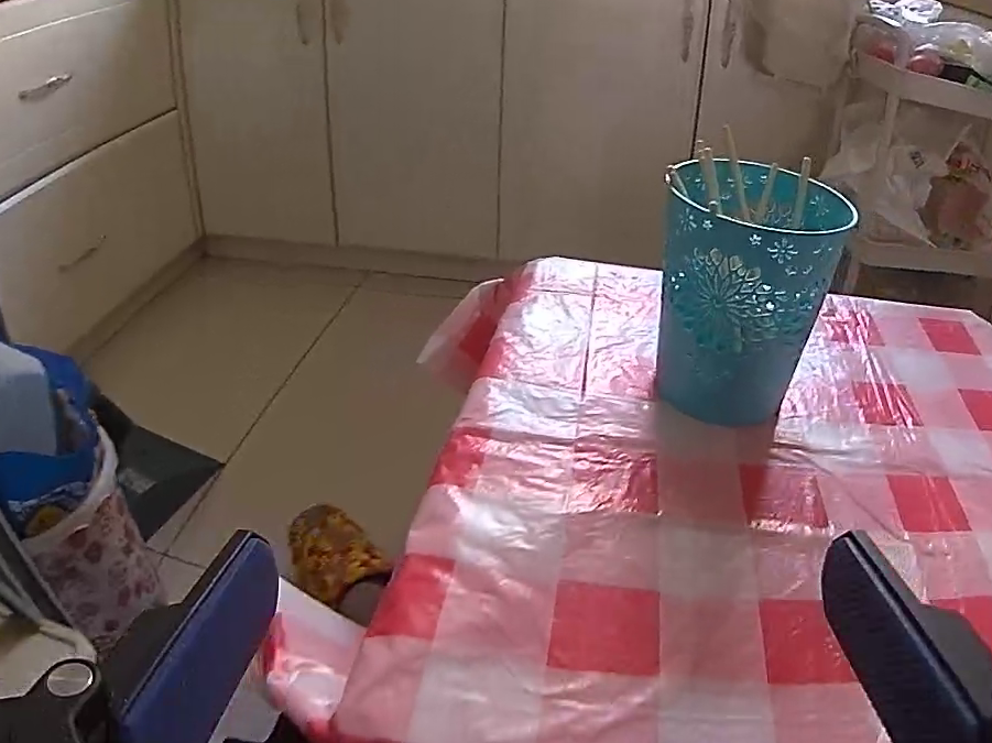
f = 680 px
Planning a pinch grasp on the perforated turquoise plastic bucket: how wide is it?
roughly 11.2 cm
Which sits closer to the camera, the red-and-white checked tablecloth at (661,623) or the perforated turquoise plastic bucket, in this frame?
Pretty sure it's the red-and-white checked tablecloth.
